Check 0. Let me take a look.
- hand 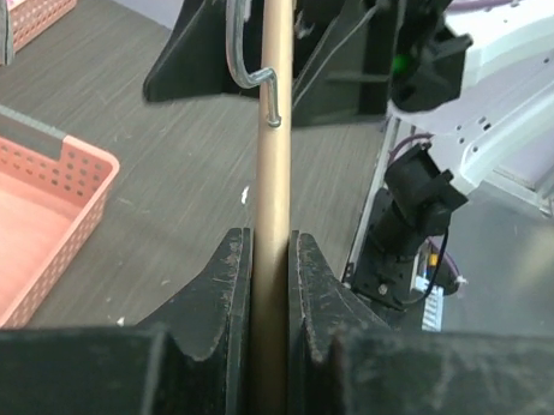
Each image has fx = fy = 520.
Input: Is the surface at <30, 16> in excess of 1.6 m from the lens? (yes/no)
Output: No
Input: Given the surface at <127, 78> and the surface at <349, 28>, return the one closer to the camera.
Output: The surface at <349, 28>
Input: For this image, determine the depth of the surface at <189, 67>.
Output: 0.292 m
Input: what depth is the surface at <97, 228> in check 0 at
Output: 0.559 m
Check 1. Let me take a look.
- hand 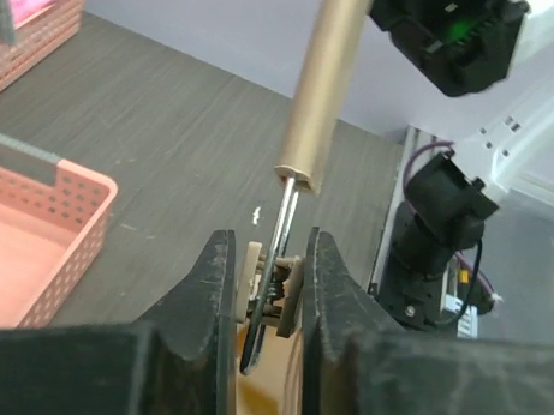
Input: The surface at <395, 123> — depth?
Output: 0.877 m
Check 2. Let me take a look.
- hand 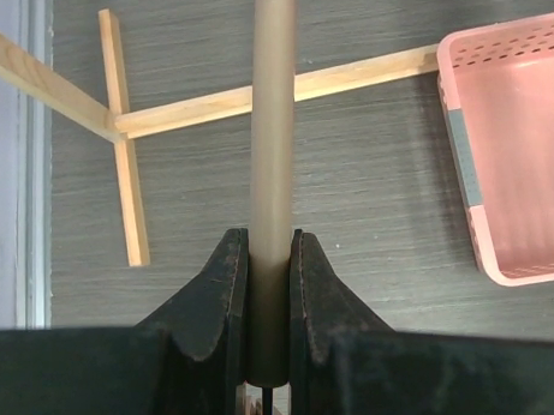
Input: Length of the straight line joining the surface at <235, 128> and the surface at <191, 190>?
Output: 0.077 m
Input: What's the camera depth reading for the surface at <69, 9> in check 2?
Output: 0.565 m
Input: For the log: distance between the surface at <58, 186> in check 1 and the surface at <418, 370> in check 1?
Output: 0.515 m
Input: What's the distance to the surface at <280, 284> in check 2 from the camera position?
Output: 0.122 m
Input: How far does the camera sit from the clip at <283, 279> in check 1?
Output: 0.134 m
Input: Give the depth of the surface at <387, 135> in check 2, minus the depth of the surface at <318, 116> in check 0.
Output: 0.254 m
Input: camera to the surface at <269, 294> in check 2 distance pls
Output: 0.121 m
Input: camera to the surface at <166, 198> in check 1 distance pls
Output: 0.609 m
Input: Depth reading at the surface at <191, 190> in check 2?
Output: 0.523 m
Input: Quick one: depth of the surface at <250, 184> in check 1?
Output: 0.666 m
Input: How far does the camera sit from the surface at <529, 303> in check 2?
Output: 0.472 m
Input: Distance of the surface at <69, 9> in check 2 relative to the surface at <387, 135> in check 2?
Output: 0.377 m
